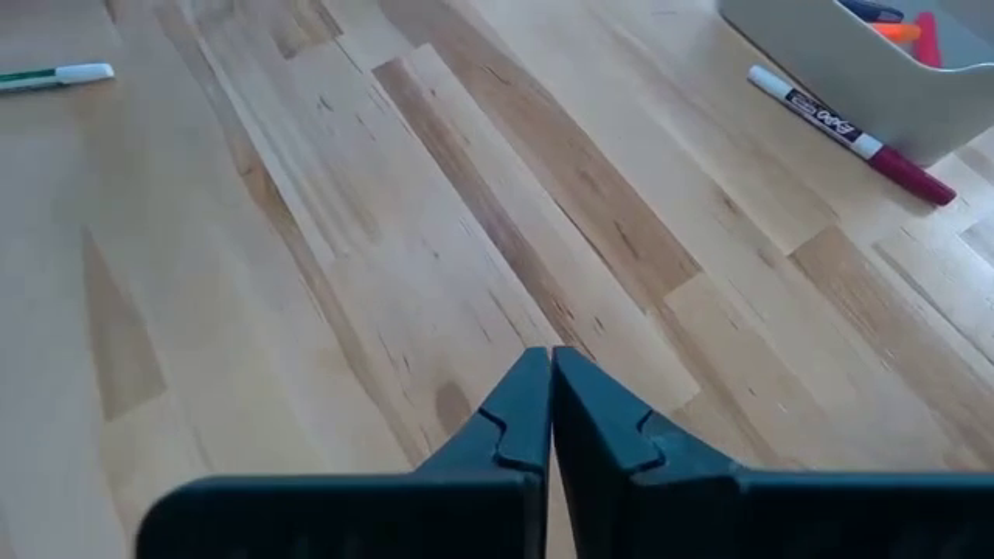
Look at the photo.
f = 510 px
[request] What is the current distance between the fingertips and the red cap located at [889, 162], in inches? Number only.
[reply] 11.5
